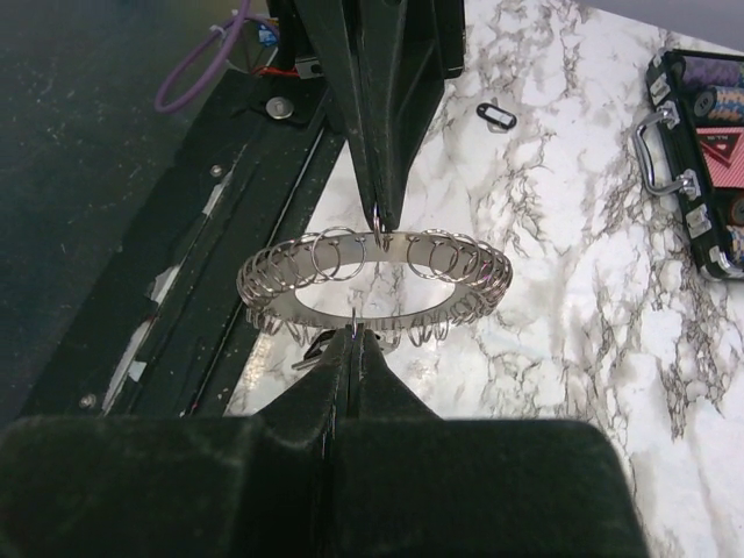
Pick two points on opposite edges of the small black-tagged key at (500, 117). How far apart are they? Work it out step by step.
True size ≈ 4.7 cm
Edges: (478, 107), (515, 125)
Apparent size = √((515 − 478)² + (125 − 107)²) = 41 px
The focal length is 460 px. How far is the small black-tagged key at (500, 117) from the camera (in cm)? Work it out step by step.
Depth = focal length × true size ÷ apparent size = 460 × 4.7 ÷ 41 = 52.7 cm
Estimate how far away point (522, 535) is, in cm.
2.9
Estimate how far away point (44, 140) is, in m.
0.458
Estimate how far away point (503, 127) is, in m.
0.520
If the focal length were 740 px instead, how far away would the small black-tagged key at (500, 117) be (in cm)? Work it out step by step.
Depth = focal length × true size ÷ apparent size = 740 × 4.7 ÷ 41 = 84.8 cm
